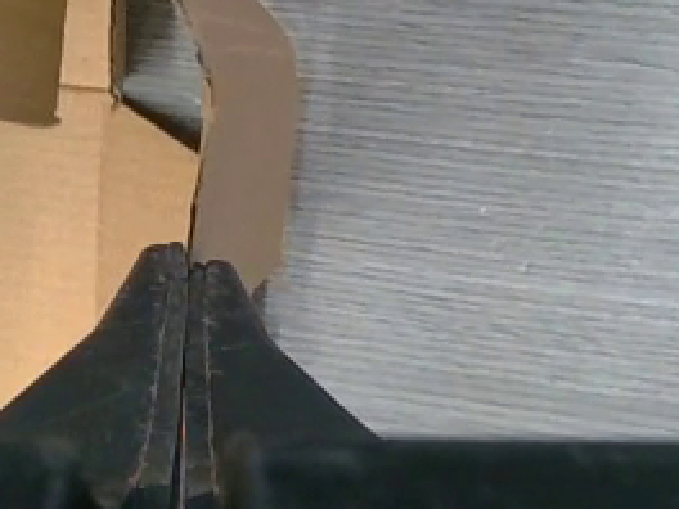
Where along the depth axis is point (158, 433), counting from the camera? Its depth is about 8.3 centimeters.
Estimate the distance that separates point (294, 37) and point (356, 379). Roughly 8.3 centimeters in a straight line.
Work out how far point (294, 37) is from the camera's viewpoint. The camera is 22.6 centimeters from point (294, 37).
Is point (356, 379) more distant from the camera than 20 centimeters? Yep
